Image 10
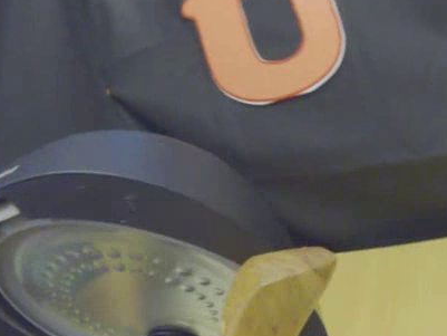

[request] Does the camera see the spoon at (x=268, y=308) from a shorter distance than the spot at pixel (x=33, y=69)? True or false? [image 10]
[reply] true
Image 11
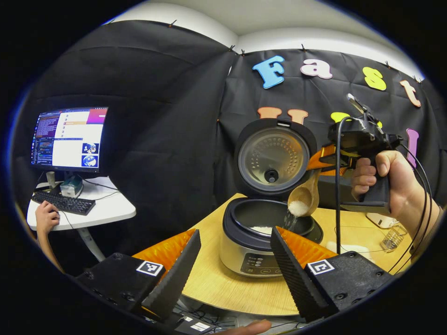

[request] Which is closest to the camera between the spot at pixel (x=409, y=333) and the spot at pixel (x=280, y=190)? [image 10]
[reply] the spot at pixel (x=409, y=333)
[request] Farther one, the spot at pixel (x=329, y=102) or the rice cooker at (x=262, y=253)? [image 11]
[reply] the spot at pixel (x=329, y=102)
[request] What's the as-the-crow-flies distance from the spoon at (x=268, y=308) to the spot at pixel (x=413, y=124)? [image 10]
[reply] 57.2 centimeters
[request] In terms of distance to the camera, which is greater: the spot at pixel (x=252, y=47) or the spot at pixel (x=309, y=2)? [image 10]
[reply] the spot at pixel (x=252, y=47)
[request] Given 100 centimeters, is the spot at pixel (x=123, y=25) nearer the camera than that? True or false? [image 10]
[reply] true
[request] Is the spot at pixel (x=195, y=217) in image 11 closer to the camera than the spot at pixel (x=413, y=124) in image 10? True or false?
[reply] false
